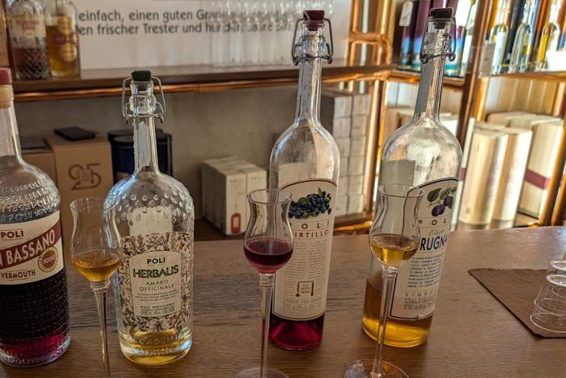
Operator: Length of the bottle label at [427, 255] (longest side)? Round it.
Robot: 14 centimeters.
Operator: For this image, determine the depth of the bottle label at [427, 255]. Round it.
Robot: 68 centimeters.
